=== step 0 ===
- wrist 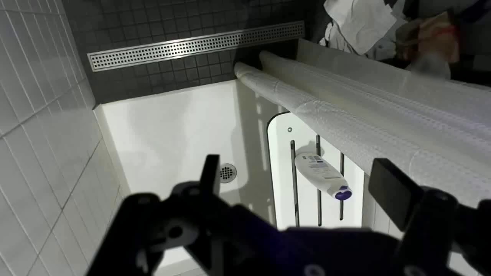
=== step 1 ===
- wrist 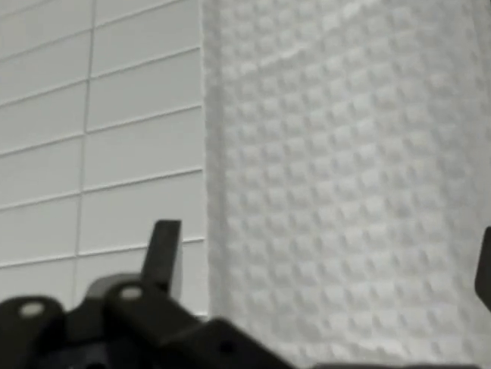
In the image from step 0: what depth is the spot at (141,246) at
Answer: Roughly 3.3 inches.
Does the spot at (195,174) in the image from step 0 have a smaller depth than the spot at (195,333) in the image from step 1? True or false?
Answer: False.
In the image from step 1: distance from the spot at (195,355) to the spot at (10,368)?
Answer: Roughly 1.2 inches.
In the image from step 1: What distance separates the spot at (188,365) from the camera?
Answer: Roughly 3.5 inches.
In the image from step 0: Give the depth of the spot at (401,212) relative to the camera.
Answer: Roughly 5.2 inches.
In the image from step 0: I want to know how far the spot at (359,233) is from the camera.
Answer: Roughly 3.8 inches.
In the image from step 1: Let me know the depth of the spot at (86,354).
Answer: Roughly 4.3 inches.
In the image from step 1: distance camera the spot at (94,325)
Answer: Roughly 4.4 inches.
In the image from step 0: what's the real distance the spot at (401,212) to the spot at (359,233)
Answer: Roughly 1.9 inches.
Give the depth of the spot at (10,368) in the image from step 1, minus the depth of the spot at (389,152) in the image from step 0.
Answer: -15.4 inches.
